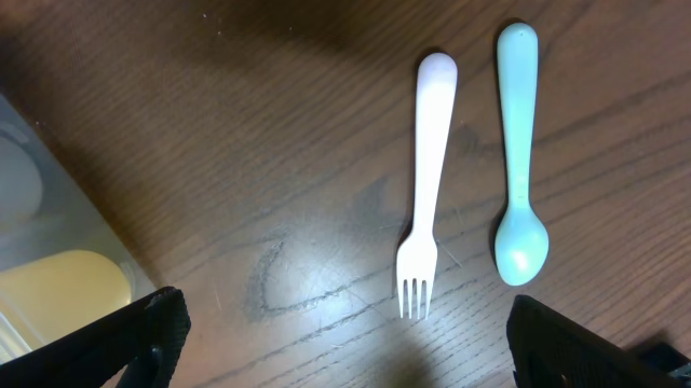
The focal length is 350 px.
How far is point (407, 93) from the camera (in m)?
0.20
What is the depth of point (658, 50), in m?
0.20
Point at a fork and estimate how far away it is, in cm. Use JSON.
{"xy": [437, 73], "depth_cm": 19.1}
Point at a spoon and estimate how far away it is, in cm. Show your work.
Position in the image: (522, 243)
Opposite edges: (521, 23), (521, 283)
Size in the image = 283 - 23 = 260 px
Physical size ≈ 15.4 cm
Depth = focal length * physical size / size in the image = 350 * 15.4 / 260 = 20.7 cm
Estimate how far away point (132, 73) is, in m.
0.20
